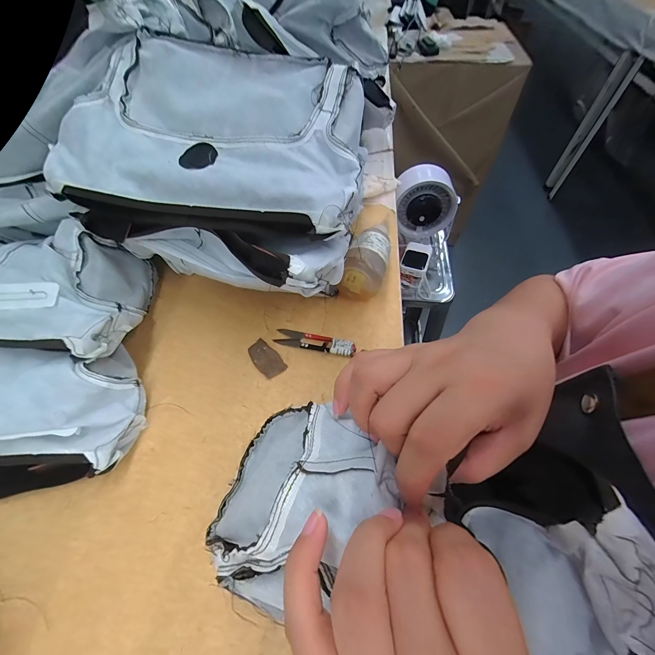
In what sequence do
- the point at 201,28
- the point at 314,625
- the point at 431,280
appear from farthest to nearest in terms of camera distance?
the point at 431,280
the point at 201,28
the point at 314,625

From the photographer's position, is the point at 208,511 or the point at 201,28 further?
the point at 201,28

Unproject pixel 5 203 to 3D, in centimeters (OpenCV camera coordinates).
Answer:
(-39.9, -15.4, 38.2)

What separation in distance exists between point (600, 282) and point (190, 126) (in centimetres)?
41.4

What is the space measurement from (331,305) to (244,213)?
17.1 cm

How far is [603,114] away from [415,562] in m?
2.103

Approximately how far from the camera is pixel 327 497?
0.522ft

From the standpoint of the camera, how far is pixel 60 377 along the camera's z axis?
11.90 inches

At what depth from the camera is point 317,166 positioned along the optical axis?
0.297 metres

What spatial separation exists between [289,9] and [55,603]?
34.64 inches

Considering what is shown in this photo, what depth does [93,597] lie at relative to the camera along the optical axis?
0.263 m

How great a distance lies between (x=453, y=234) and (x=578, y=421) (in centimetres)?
149.3

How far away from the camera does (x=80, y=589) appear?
0.266 m

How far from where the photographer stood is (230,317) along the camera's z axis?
426 mm

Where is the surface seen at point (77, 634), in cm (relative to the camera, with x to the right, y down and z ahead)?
(-20.2, 24.8, 24.9)

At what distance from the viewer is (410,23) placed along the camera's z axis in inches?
44.16

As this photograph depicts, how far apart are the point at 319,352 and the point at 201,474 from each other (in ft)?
0.592

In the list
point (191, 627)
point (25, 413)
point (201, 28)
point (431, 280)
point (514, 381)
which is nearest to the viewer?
point (514, 381)

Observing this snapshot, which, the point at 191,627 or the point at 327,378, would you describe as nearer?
the point at 191,627

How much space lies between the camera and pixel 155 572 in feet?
0.887

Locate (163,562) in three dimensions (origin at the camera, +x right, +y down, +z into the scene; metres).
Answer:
(-0.146, 0.209, 0.275)

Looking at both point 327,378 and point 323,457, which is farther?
point 327,378

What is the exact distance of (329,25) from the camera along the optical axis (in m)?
0.555
